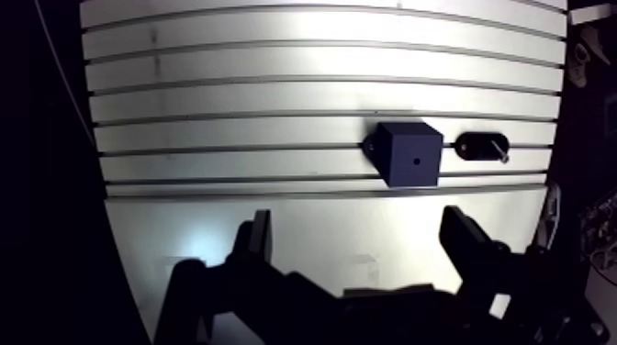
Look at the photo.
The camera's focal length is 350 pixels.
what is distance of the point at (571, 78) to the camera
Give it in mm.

It's 1380 millimetres away.

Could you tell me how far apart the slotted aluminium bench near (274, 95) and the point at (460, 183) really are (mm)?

About 336 millimetres, straight-line.

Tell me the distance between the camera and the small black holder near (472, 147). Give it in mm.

It's 504 millimetres away.

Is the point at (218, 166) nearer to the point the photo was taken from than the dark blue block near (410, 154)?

No

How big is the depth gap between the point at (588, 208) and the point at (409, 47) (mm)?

That's about 1173 millimetres.

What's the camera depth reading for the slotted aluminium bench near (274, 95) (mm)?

Roughly 484 millimetres.

